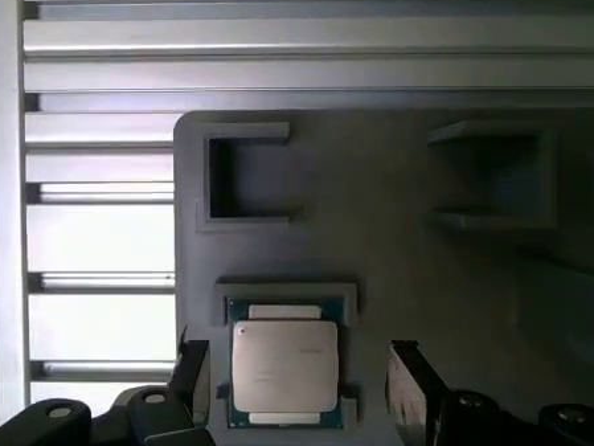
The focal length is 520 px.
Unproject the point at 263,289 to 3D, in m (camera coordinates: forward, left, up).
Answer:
(0.213, 0.014, -0.027)

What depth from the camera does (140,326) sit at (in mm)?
229

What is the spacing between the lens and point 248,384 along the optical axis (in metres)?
0.211

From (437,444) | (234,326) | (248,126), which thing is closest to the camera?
(437,444)

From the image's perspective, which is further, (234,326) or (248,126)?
(234,326)

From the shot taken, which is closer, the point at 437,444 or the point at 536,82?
the point at 437,444

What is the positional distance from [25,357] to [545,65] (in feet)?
0.860

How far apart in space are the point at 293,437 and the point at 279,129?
0.439 feet

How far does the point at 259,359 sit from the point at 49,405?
0.387ft

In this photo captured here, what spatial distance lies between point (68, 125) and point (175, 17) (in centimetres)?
6.6

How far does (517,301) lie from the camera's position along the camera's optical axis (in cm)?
22.7

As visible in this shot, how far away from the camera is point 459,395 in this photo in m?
0.118

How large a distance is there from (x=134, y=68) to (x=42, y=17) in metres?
0.047

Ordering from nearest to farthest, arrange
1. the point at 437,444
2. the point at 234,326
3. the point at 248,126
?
the point at 437,444, the point at 248,126, the point at 234,326

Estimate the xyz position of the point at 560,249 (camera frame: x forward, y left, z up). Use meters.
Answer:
(0.229, -0.111, -0.011)

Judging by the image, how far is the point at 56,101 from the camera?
0.220 m

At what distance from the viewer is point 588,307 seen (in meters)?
0.177

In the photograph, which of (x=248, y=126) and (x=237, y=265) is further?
(x=237, y=265)

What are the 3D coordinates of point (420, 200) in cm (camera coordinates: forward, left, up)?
(22.3, -5.1, 1.0)

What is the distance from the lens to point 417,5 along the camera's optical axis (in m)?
0.224

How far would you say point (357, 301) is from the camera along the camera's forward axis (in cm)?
22.6

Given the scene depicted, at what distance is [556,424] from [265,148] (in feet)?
0.485

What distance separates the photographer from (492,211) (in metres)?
0.212
